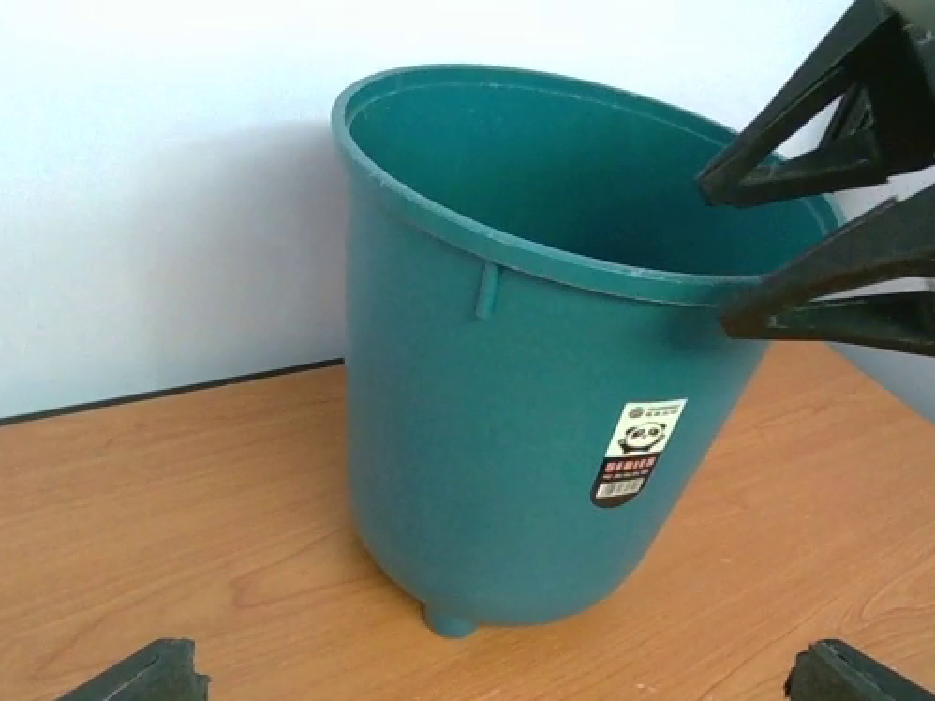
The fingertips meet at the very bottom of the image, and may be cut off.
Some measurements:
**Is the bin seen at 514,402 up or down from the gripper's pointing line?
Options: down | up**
down

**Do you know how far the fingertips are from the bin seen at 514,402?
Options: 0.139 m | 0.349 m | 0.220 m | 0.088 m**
0.220 m

